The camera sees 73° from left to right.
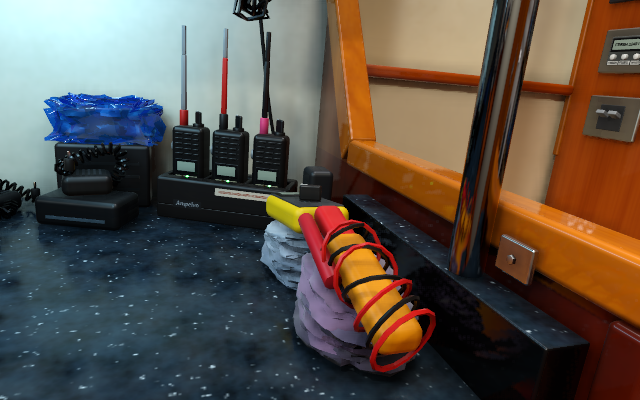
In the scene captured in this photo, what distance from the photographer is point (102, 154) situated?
620mm

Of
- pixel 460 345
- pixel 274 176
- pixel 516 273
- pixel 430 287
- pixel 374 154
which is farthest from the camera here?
pixel 274 176

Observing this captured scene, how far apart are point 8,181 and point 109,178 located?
0.161m

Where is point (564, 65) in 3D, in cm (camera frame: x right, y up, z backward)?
(57.7, 31.7, -101.8)

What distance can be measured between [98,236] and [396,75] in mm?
574

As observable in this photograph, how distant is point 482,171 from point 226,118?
42.3 centimetres

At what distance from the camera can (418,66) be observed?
3.607 feet

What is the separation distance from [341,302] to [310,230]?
83mm

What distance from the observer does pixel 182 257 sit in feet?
1.718

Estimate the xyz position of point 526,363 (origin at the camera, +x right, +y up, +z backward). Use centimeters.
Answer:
(13.4, -10.6, -28.1)

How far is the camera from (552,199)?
1.010 metres

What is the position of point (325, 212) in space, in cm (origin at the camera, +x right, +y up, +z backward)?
(0.5, -1.2, -42.8)

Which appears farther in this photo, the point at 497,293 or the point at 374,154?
the point at 374,154

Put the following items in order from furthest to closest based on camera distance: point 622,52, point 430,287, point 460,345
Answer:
point 622,52
point 430,287
point 460,345

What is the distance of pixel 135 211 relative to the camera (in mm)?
627

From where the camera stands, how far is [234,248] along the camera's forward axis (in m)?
0.564

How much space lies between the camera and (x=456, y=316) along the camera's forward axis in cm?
35.1

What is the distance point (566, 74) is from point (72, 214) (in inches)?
41.92

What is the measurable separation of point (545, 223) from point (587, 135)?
2.468 ft

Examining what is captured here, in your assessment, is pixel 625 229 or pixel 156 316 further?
pixel 625 229

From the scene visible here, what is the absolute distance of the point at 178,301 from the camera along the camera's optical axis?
1.393ft

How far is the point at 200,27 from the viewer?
0.704 meters

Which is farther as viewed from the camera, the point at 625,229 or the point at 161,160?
the point at 625,229
